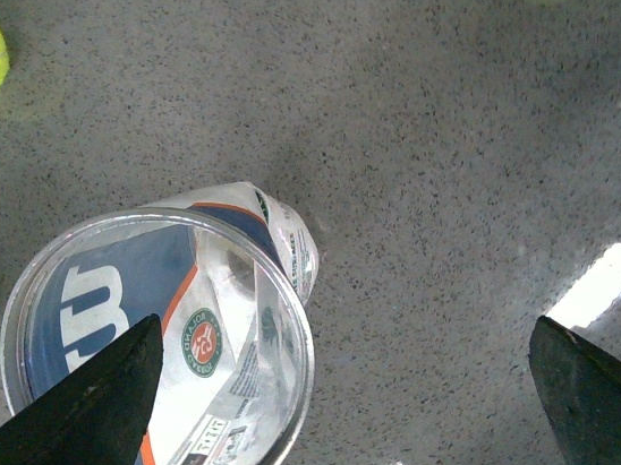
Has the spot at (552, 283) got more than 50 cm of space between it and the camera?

no

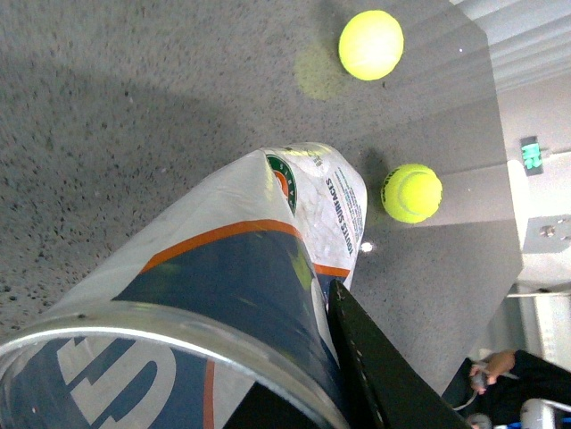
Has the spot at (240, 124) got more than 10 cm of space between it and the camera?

yes

